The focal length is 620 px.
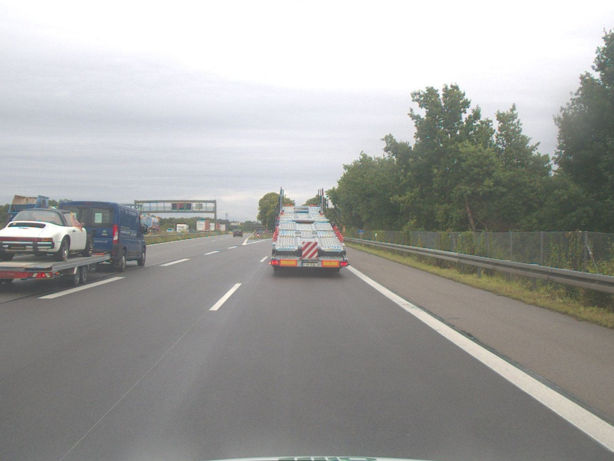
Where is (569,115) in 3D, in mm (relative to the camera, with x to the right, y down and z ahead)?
(13164, -5508, 31302)

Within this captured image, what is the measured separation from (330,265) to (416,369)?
507 inches

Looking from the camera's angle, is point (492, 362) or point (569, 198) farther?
point (569, 198)

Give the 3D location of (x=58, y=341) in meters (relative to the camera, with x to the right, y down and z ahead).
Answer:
(-3.23, 1.38, 8.00)

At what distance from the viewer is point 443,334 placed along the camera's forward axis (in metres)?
9.13

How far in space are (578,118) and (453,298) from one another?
67.8ft

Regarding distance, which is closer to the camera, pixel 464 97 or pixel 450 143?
pixel 450 143

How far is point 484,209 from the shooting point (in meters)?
37.0

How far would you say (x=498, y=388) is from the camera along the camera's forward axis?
244 inches

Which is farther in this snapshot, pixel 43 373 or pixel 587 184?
pixel 587 184

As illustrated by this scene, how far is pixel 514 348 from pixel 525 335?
1.12m

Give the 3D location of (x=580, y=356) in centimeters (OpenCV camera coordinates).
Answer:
(339, 148, 776)

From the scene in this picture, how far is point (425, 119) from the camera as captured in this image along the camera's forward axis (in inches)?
1690

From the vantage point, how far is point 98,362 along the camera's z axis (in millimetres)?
6838

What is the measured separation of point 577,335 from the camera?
939cm

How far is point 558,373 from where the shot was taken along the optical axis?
22.2 ft

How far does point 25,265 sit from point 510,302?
10489 millimetres

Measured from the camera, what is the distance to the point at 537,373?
679 centimetres

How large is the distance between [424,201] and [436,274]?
80.8ft

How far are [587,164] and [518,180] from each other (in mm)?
6881

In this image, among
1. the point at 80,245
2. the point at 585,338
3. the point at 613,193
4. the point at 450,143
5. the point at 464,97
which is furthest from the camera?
the point at 464,97

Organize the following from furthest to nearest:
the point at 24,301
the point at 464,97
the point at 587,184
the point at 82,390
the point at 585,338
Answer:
the point at 464,97 → the point at 587,184 → the point at 24,301 → the point at 585,338 → the point at 82,390

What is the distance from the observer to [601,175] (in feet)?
105
